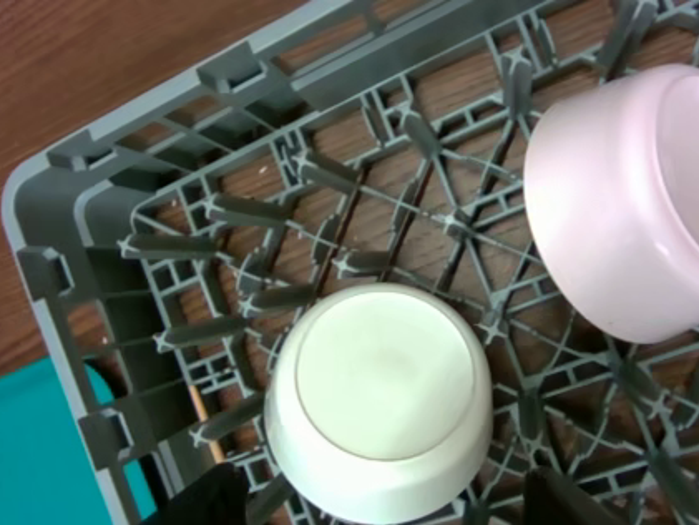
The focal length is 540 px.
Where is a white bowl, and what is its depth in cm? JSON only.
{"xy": [377, 406], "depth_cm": 23.5}
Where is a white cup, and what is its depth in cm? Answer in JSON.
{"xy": [658, 185], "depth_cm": 18.5}
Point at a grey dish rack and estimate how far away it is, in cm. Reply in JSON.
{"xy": [274, 123], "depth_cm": 32.5}
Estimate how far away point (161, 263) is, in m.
0.36
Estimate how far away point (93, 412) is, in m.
0.28
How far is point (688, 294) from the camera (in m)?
0.20
